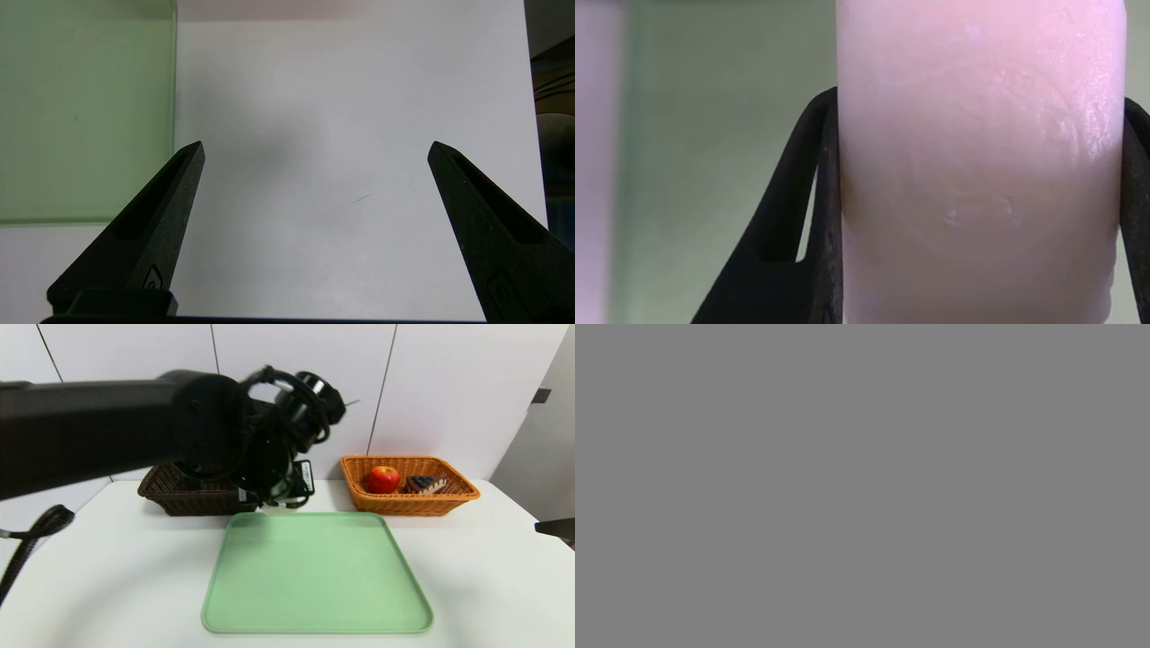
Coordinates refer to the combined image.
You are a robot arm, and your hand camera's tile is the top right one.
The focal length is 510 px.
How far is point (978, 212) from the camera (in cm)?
11.1
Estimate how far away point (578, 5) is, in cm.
25.3
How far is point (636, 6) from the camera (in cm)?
25.6
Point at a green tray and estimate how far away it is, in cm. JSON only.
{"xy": [693, 72], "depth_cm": 25.7}
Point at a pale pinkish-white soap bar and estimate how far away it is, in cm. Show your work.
Location: (980, 143)
Edges: (839, 146), (1121, 146)
Apparent span = 1121 - 839 = 282 px
True span ≈ 6.3 cm
Depth = focal length · true span / apparent span = 510 · 6.3 / 282 = 11.4 cm
